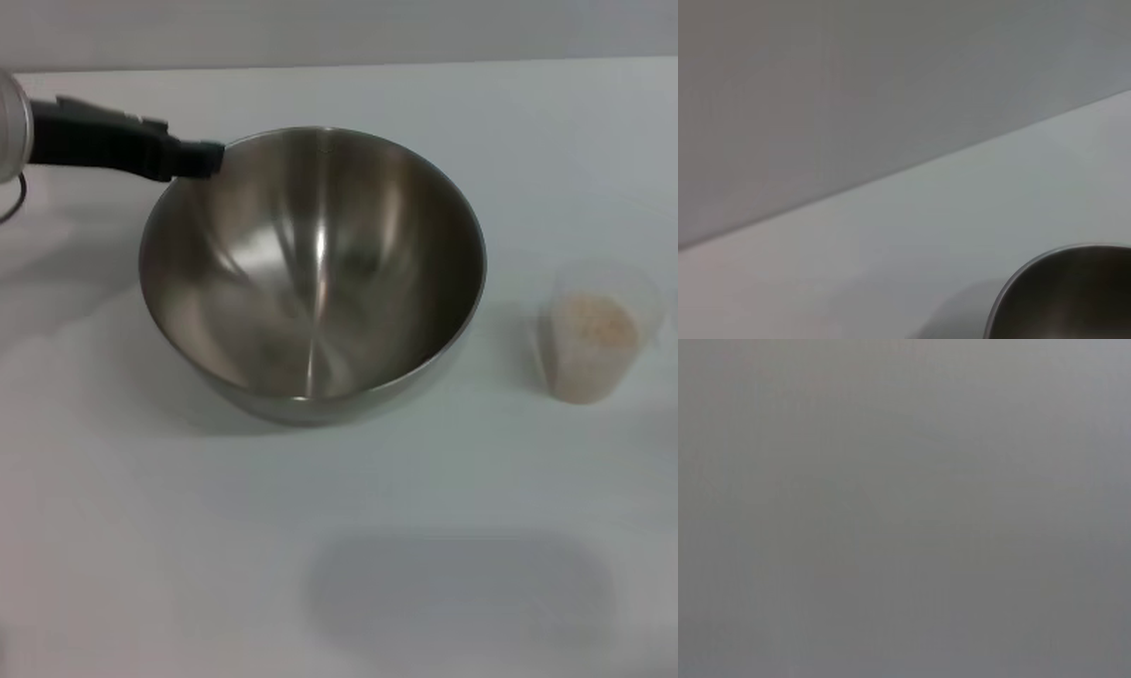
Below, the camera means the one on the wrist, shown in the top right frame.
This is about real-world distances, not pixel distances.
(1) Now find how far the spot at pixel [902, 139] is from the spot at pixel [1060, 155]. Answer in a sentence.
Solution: The 3D distance between the spot at pixel [1060, 155] and the spot at pixel [902, 139] comes to 20.9 centimetres.
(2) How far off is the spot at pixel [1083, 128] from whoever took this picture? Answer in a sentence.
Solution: The spot at pixel [1083, 128] is at a depth of 55.1 centimetres.
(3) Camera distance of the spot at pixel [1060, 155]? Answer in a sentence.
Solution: From the look of it, the spot at pixel [1060, 155] is 50.6 centimetres from the camera.
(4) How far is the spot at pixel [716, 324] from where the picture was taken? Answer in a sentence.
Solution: The picture puts the spot at pixel [716, 324] at a depth of 32.7 centimetres.
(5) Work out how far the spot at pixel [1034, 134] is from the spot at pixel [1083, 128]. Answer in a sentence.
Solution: A string stretched from the spot at pixel [1034, 134] to the spot at pixel [1083, 128] would measure 7.2 centimetres.
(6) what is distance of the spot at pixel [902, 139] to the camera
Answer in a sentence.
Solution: The distance from the camera to the spot at pixel [902, 139] comes out to 41.2 centimetres.
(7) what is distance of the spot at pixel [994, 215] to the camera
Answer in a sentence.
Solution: The estimated depth of the spot at pixel [994, 215] from the camera is 42.8 centimetres.
